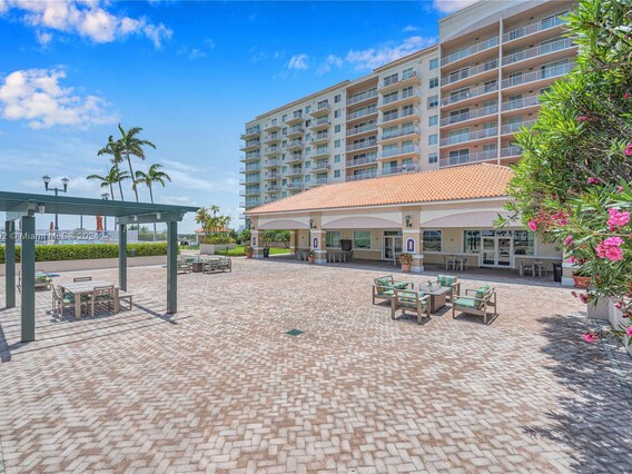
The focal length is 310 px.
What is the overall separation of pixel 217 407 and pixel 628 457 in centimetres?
525

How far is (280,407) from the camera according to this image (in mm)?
4658

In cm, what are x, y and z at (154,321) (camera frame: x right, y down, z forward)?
(-482, 250, 916)

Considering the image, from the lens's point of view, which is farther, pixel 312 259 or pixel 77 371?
pixel 312 259

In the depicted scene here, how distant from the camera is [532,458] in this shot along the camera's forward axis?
12.0ft

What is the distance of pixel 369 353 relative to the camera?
6756 millimetres

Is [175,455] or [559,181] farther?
[559,181]

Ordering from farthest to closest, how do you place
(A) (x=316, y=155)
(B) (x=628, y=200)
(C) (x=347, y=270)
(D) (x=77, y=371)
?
(A) (x=316, y=155)
(C) (x=347, y=270)
(D) (x=77, y=371)
(B) (x=628, y=200)

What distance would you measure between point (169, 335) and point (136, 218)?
596cm

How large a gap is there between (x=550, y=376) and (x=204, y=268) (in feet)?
59.5

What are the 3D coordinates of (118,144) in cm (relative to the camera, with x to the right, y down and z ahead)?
(-2339, -1099, 3642)

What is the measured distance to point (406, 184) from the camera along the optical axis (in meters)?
23.6

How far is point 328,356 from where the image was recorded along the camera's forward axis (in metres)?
6.59

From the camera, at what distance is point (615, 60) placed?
4.26 m

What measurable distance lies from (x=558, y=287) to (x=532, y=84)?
2937 cm

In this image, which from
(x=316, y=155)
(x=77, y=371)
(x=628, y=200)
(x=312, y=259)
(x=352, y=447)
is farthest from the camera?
(x=316, y=155)

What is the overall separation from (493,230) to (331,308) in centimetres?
1659

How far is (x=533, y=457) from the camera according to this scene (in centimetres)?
369

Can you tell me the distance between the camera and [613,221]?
3.01m

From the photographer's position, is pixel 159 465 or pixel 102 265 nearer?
pixel 159 465

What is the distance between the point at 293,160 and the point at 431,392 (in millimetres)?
55869

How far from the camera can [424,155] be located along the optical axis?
42142mm

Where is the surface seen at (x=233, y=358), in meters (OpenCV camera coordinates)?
(-1.73, 2.54, 6.45)
